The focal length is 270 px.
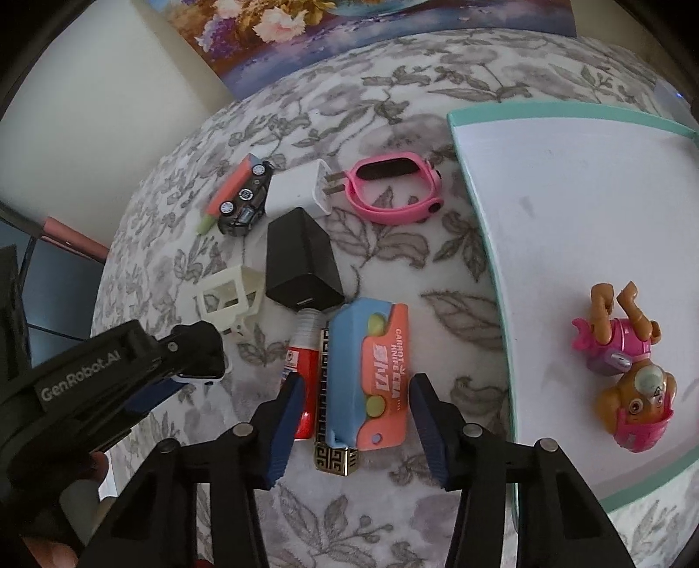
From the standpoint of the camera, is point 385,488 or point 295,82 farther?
point 295,82

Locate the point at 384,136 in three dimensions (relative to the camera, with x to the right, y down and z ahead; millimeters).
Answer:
(24, -135, 179)

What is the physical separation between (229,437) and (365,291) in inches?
4.26

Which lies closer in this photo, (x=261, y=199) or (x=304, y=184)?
(x=304, y=184)

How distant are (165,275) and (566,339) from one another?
37.7 cm

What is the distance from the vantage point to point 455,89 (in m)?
0.165

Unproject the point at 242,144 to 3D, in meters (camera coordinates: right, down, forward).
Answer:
(-0.141, -0.207, 0.273)

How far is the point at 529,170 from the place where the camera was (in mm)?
125

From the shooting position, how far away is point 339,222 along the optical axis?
175 millimetres

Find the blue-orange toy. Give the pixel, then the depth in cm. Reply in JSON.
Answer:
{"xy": [369, 376], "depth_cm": 11.4}

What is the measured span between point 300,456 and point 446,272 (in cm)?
13.8

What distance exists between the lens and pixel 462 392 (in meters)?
0.120

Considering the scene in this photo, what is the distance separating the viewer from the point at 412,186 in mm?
159

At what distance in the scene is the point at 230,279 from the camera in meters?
0.170

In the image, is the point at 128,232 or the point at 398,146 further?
the point at 128,232

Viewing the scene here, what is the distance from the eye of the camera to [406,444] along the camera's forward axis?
0.124 m

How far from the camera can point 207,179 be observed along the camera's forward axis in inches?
11.26

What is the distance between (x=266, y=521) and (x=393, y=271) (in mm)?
195
